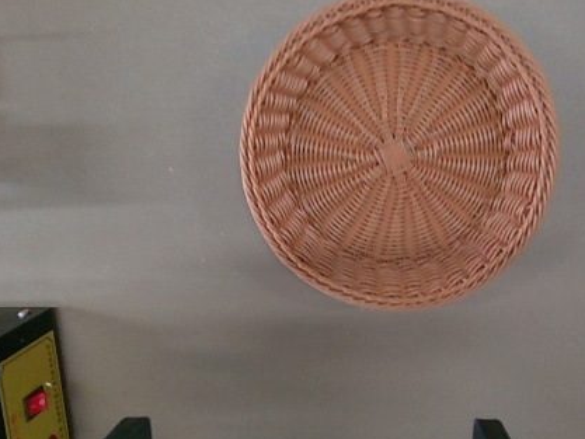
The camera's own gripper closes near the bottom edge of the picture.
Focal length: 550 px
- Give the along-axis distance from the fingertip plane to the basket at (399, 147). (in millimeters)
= 397
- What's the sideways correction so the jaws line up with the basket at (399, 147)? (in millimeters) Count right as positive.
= +56
